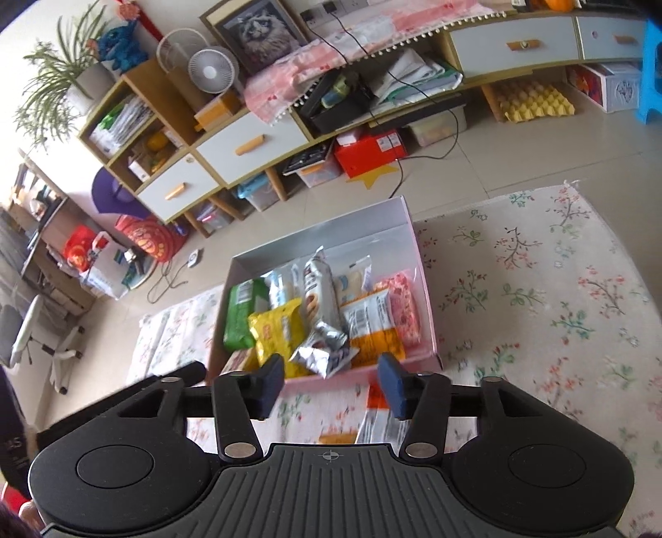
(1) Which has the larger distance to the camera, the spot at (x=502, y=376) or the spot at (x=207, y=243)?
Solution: the spot at (x=207, y=243)
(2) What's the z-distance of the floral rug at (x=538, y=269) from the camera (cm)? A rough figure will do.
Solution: 24 cm
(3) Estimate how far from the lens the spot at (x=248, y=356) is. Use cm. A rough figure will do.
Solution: 30 cm
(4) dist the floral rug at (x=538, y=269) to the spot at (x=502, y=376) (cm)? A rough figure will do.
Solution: 11 cm
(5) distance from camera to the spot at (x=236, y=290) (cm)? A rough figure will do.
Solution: 36 cm
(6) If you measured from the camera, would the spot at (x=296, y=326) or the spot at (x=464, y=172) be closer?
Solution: the spot at (x=296, y=326)
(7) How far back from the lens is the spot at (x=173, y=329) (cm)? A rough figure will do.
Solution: 46 cm
